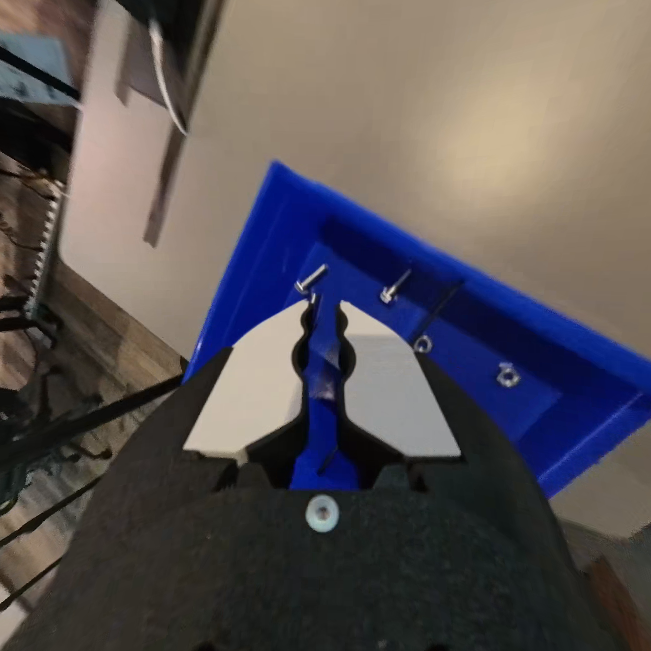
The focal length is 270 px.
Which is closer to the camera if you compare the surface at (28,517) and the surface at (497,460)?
The surface at (497,460).

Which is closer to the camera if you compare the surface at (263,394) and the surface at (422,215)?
The surface at (263,394).

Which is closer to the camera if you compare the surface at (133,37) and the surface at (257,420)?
The surface at (257,420).

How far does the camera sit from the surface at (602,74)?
0.192 metres.

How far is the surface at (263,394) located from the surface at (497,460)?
0.060 metres.

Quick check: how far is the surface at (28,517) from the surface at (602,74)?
4.176 metres.

